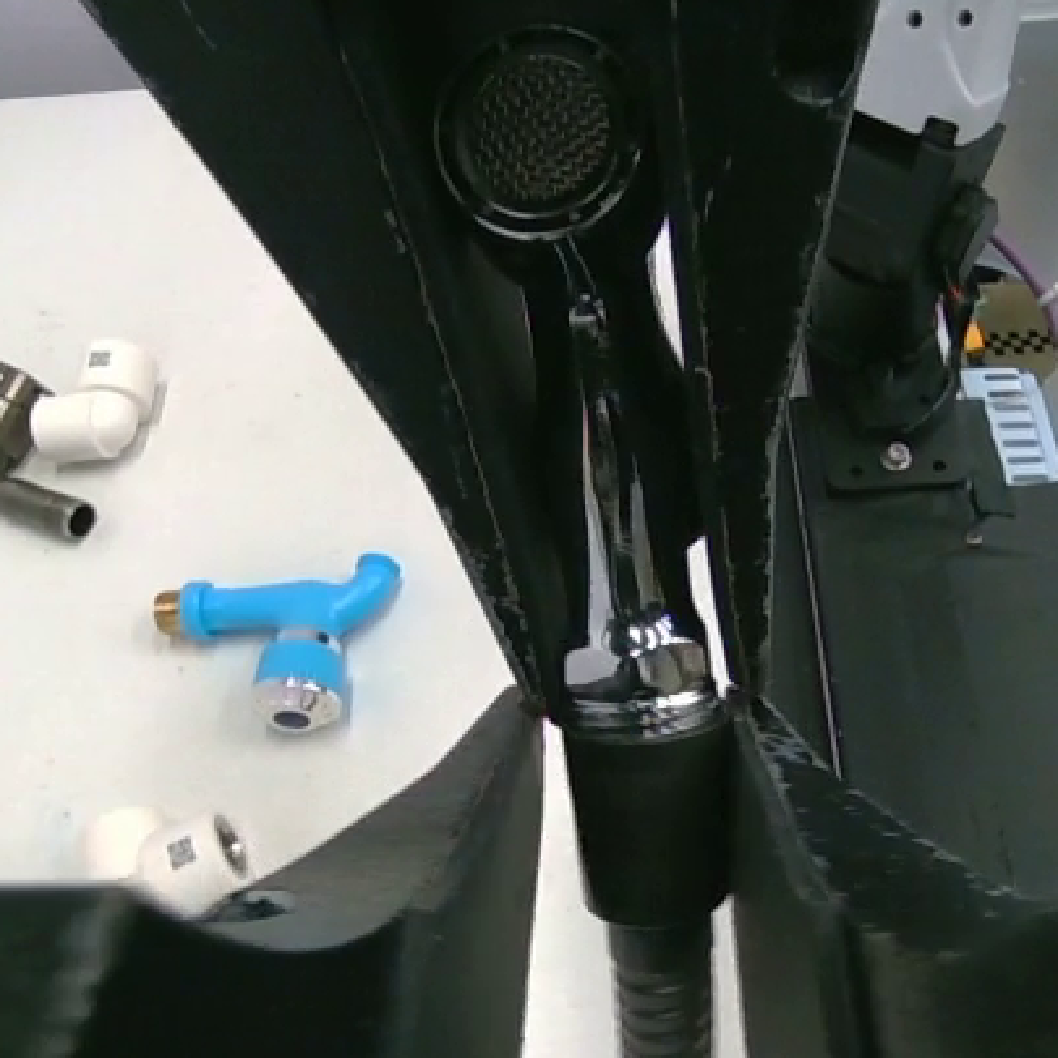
Suppose the white elbow fitting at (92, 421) and the blue faucet swapped spots. In the image, which side of the blue faucet would the white elbow fitting then be on: right or left?
Options: right | left
right
If the white elbow fitting were moved to the other side of the blue faucet, which way would it travel in the picture, left or right?
Options: right | left
right
